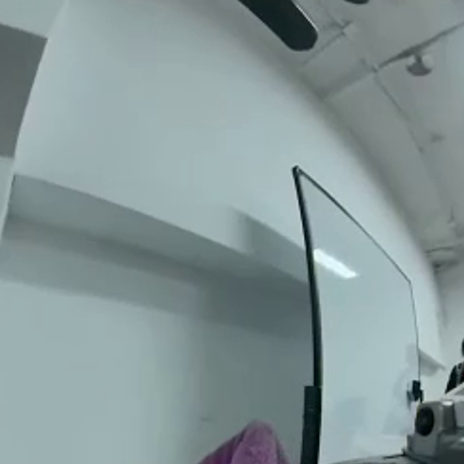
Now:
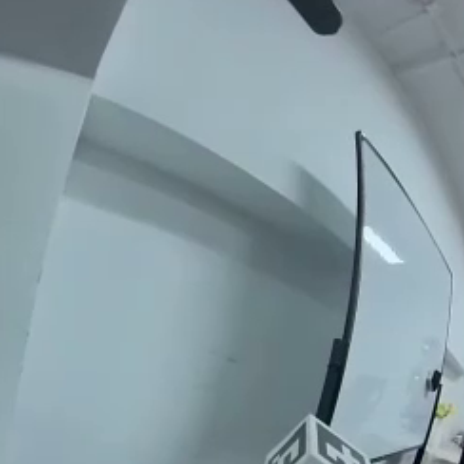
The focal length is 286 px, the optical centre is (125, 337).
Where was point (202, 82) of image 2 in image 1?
[129, 143]
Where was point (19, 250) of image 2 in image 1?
out of view
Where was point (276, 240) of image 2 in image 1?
[229, 287]
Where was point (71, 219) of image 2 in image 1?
[10, 303]
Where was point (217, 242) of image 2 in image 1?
[168, 302]
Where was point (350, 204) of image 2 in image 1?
[297, 238]
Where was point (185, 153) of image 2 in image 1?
[120, 219]
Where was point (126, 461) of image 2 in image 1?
out of view
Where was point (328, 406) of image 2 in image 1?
[310, 454]
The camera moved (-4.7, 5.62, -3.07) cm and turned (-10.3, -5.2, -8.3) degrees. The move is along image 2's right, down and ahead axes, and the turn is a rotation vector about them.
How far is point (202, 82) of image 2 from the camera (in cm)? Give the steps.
In image 1: (129, 143)
Lens distortion: too large to triangulate
Depth ≈ 50.2 cm
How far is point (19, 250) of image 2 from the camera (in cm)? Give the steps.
In image 1: out of view, so can't triangulate
Depth ≈ 39.5 cm
